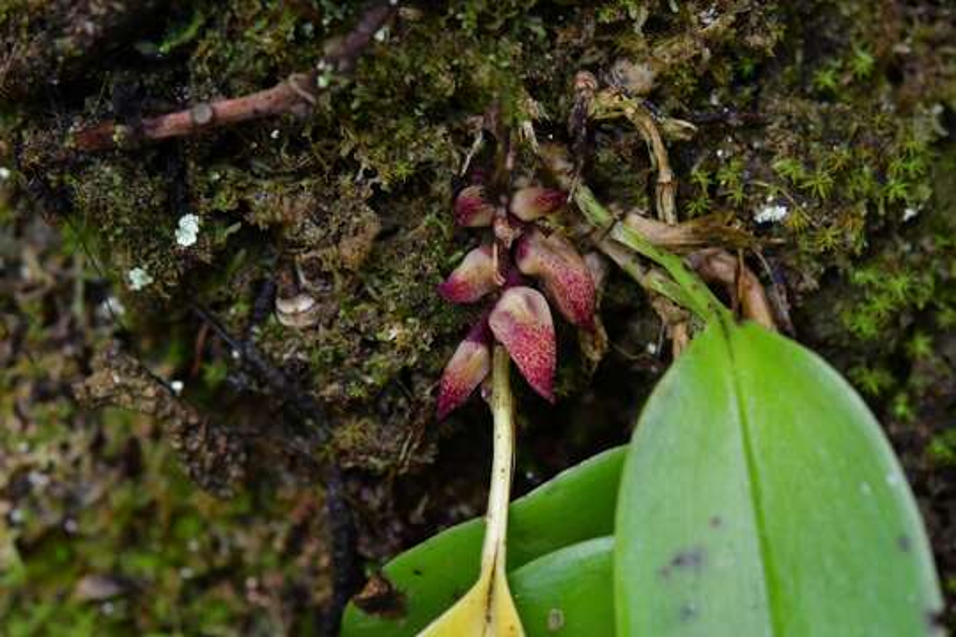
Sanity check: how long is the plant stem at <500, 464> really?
2.0 cm
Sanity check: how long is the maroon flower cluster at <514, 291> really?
2.2 cm
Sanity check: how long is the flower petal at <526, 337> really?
1.1 cm
